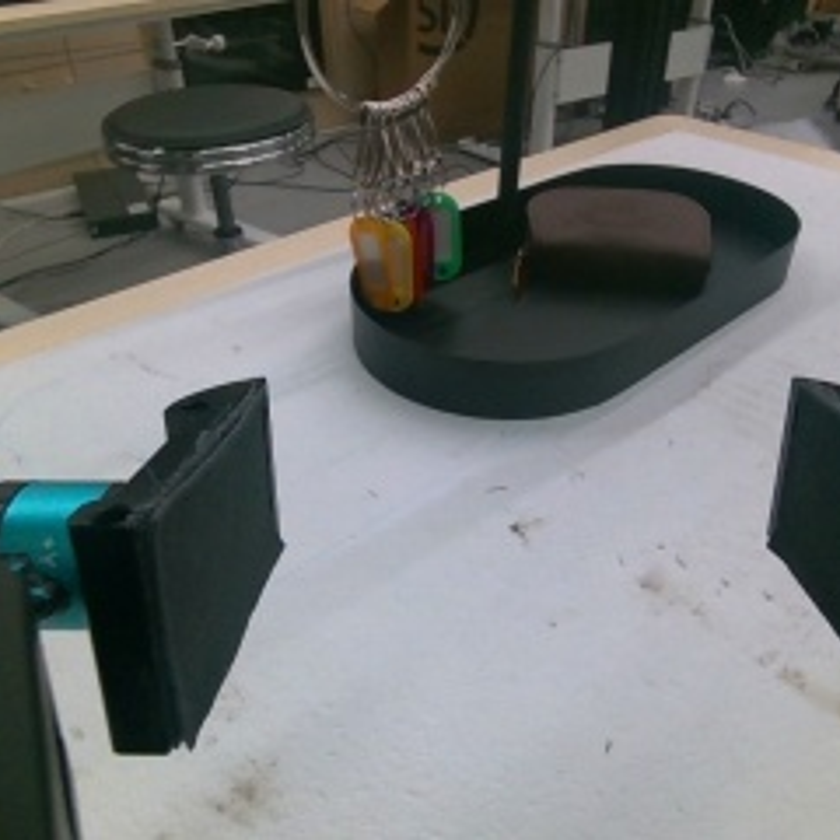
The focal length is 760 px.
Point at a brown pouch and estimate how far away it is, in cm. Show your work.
Position in the image: (614, 236)
Opposite edges: (531, 236), (713, 244)
Span in the image = √((713 − 531)² + (244 − 236)²) = 182 px
Actual span ≈ 10.2 cm
Distance = focal length × actual span / span in the image = 760 × 10.2 / 182 = 42.6 cm
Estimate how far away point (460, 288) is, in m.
0.431
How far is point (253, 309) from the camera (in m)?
0.412
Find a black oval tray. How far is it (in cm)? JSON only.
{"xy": [488, 362], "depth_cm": 31.6}
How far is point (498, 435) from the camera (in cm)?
32.6
